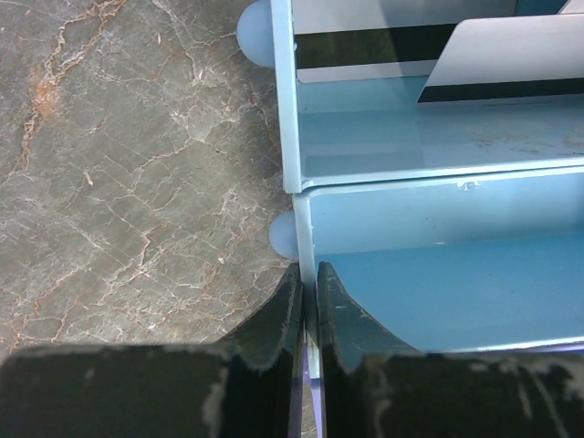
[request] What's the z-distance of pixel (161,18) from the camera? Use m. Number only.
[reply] 0.152
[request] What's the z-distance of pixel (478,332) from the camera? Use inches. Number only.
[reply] 5.9
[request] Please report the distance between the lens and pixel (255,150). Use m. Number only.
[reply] 0.179
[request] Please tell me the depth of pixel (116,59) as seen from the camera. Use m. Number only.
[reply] 0.159
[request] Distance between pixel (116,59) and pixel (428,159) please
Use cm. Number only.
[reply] 12.7
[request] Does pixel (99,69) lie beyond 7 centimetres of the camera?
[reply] yes
